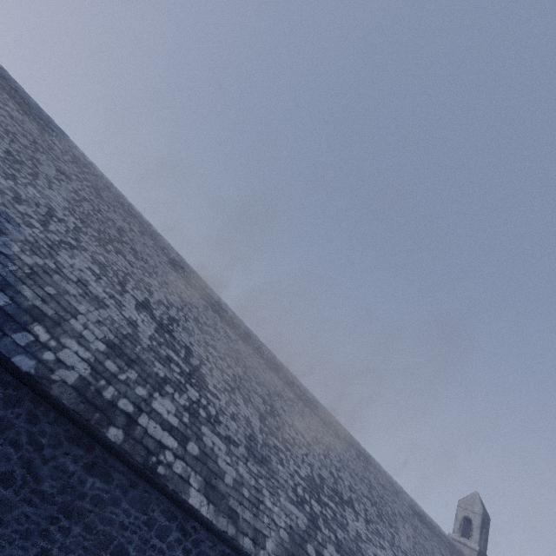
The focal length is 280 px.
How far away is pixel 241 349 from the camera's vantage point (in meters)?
12.7

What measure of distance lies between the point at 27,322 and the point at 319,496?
32.8 ft

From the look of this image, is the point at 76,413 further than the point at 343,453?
No

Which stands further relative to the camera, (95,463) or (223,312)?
(223,312)

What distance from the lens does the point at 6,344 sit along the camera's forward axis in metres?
4.79

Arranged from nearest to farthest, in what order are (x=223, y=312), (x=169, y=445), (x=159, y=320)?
(x=169, y=445) < (x=159, y=320) < (x=223, y=312)

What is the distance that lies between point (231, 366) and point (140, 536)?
5823 mm

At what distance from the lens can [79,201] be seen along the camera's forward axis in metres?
9.61

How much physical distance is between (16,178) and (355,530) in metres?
15.6

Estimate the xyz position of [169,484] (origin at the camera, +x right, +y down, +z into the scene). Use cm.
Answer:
(-213, 407, 548)

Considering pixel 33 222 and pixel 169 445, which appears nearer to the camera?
pixel 169 445

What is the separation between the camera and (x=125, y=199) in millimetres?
12664

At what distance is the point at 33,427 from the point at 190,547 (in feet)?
12.5

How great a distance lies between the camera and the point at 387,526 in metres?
12.2

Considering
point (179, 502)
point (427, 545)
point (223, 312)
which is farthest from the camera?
point (427, 545)

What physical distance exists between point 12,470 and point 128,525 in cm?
220

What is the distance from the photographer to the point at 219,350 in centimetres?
1081

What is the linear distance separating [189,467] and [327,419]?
1093 centimetres

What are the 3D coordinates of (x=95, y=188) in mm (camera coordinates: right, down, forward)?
(-7381, -3611, 11273)

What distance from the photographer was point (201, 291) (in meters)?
13.2

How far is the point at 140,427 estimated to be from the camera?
19.0ft

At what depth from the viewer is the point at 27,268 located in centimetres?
612

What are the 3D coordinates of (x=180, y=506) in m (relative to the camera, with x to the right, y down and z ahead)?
(-1.92, 4.51, 5.47)
